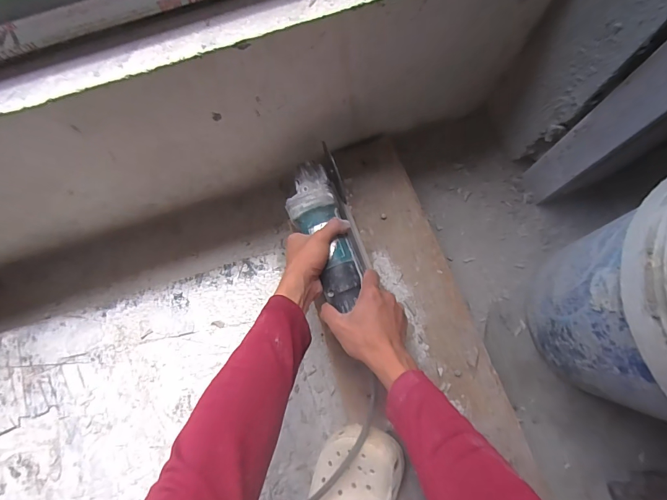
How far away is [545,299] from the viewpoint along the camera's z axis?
0.526m

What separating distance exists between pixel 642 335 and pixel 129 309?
0.665m

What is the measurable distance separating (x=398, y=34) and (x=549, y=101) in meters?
0.257

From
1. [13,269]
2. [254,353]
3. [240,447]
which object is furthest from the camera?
[13,269]

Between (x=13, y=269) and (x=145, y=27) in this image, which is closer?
(x=145, y=27)

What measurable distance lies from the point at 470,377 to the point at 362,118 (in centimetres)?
41.7

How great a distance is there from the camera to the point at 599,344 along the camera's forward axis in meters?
0.415

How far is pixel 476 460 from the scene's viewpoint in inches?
12.10

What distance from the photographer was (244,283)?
608 mm

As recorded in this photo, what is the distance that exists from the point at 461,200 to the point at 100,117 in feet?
1.804

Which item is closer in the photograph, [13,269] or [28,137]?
[28,137]

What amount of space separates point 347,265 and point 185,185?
11.08 inches

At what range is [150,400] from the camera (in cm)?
55.9

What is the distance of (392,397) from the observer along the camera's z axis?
0.391 m

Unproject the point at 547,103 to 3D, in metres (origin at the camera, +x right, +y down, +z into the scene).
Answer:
(0.307, -0.211, 0.520)

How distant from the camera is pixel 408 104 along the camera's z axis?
1.887ft

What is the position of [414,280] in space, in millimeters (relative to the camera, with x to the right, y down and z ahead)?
(126, 46, 560)

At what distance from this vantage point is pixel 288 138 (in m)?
0.542

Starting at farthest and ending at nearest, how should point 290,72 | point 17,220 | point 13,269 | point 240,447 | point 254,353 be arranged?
point 13,269
point 17,220
point 290,72
point 254,353
point 240,447

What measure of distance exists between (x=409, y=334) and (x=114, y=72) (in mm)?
480

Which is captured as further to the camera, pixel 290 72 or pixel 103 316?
pixel 103 316

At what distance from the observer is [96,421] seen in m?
0.548

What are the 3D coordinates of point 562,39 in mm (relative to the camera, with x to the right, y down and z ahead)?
(289, -267, 458)
